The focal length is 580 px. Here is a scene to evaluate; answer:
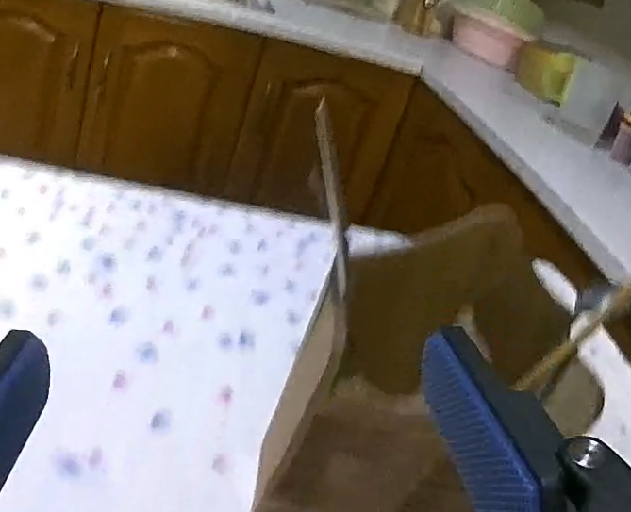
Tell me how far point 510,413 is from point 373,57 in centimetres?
121.7

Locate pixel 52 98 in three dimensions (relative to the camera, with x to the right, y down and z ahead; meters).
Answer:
(-0.565, -0.334, 1.133)

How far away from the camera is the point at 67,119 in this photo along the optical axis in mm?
1168

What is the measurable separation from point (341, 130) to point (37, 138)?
69.3 cm

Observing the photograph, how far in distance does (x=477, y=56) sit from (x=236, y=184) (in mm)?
798

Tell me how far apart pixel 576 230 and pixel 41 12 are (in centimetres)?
106.0

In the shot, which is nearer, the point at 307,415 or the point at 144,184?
the point at 307,415

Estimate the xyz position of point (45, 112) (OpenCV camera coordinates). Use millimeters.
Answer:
(-587, -307, 1148)

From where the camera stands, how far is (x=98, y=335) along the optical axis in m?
0.368

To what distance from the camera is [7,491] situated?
0.252 meters

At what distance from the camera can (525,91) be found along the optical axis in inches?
53.16

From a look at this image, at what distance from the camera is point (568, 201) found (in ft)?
2.461

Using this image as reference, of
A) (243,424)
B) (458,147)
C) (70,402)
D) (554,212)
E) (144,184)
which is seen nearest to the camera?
(70,402)

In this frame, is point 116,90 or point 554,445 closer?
point 554,445

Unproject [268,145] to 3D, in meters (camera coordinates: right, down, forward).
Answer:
(-0.105, -0.247, 1.291)

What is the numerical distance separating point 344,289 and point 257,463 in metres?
0.137

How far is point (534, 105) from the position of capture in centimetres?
126.7

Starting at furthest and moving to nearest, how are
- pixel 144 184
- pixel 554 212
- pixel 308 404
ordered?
pixel 144 184 → pixel 554 212 → pixel 308 404

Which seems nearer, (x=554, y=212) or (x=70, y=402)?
(x=70, y=402)

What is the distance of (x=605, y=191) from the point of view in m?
0.854

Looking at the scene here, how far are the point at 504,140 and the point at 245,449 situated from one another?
28.78 inches

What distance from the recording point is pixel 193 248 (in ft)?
1.592

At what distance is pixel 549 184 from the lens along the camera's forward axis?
787mm
